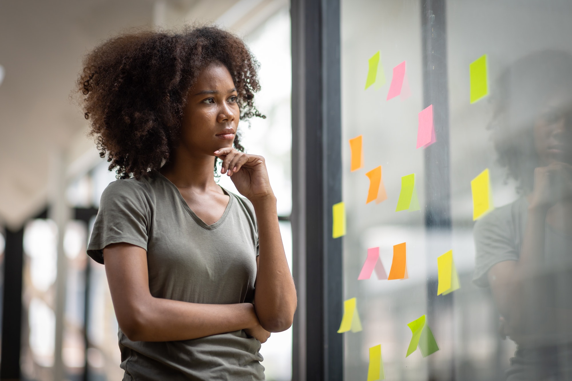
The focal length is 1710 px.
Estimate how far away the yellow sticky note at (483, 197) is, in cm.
322.2
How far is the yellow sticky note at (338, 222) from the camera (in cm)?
376.0
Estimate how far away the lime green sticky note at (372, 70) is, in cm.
362.0
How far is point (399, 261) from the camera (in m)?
3.466
